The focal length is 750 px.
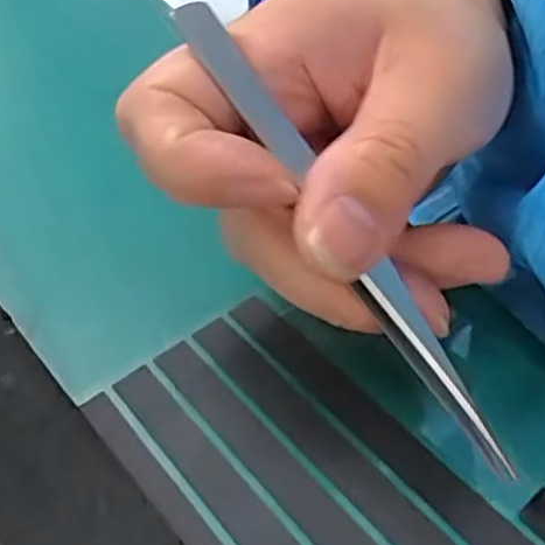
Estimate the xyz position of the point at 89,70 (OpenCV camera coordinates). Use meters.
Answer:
(-0.101, -0.111, 0.392)

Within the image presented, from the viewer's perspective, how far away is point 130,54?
395 millimetres

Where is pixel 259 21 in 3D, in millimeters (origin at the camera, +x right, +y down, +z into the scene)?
(-3, -59, 168)

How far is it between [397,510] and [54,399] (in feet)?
0.26

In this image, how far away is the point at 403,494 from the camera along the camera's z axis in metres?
0.17

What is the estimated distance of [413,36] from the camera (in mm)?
174

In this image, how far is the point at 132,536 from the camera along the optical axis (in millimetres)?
153

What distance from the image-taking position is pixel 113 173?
40.7 cm

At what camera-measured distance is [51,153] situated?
1.299ft

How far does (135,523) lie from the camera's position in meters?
0.15

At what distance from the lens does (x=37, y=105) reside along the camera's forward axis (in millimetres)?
390

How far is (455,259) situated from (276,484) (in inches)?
2.58

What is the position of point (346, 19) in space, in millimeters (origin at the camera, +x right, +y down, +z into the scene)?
(17, -60, 172)

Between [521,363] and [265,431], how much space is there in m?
0.07

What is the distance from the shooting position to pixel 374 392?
0.625 feet
